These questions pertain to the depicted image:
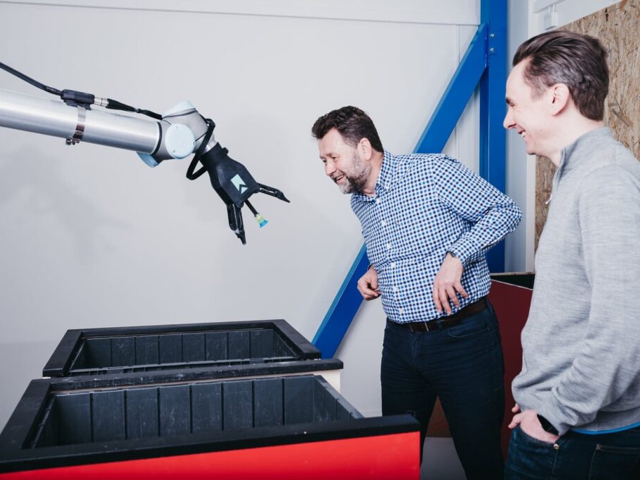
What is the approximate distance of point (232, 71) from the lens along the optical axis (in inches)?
128

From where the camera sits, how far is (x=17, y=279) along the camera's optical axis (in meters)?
3.07

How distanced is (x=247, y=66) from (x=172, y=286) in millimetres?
1223

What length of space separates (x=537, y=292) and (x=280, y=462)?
1.82ft

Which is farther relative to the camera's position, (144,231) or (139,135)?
(144,231)

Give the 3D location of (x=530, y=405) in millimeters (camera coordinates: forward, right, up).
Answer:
(1150, 388, -304)

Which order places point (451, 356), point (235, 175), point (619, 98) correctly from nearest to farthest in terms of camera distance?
point (235, 175)
point (451, 356)
point (619, 98)

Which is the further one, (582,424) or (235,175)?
(235,175)

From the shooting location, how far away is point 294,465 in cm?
112

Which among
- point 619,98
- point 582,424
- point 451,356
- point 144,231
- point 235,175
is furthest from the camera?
point 144,231

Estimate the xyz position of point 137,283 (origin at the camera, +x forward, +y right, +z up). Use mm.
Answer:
(3208, -949, -224)

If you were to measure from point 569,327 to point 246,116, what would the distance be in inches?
97.8

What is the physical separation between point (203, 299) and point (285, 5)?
161cm

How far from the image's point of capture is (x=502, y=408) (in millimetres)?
1904

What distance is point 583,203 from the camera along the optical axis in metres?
1.03

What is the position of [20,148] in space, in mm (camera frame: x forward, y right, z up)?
(3035, -1478, 451)

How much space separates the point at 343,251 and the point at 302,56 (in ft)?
3.53

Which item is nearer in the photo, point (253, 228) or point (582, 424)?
point (582, 424)

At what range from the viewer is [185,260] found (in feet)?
10.7

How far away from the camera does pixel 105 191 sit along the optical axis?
314 cm

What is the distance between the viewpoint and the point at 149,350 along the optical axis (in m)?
2.03

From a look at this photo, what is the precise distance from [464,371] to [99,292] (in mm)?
2050

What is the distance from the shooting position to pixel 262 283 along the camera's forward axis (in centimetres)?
336
